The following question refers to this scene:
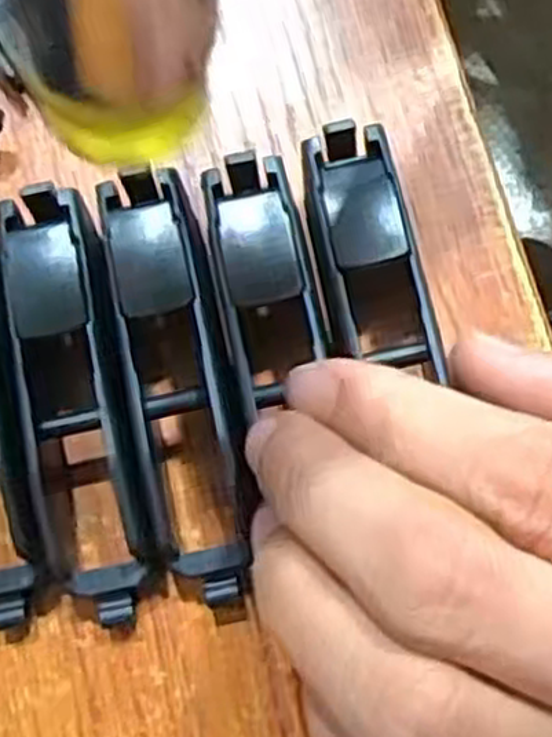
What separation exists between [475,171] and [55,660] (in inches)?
4.55

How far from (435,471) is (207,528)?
54 mm

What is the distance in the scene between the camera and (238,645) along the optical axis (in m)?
0.17

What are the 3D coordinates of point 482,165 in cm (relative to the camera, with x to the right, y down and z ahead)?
(3.9, -3.8, 18.5)

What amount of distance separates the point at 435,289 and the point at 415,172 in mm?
23

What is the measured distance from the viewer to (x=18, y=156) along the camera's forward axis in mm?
190

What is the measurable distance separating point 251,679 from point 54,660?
34 millimetres

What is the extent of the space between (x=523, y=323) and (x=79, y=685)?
10.1 centimetres

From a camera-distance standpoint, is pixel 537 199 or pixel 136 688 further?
pixel 537 199

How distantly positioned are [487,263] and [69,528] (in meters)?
0.09

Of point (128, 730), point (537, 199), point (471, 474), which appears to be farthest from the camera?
point (537, 199)

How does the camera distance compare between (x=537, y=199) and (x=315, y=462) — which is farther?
(x=537, y=199)

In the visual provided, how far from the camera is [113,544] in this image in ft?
0.58

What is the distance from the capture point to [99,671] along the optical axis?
173 mm

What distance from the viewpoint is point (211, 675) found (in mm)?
171

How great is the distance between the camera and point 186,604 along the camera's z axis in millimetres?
174

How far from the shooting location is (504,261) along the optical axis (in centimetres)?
18.2

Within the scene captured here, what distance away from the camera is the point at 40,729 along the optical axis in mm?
172

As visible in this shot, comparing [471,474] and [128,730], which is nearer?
[471,474]

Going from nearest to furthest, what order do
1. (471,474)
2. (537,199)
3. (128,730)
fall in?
(471,474) < (128,730) < (537,199)

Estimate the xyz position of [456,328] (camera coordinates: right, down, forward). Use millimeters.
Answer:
(32, -7, 179)

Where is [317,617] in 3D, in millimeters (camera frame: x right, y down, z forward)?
(5, 32, 130)

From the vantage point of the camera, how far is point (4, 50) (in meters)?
0.19
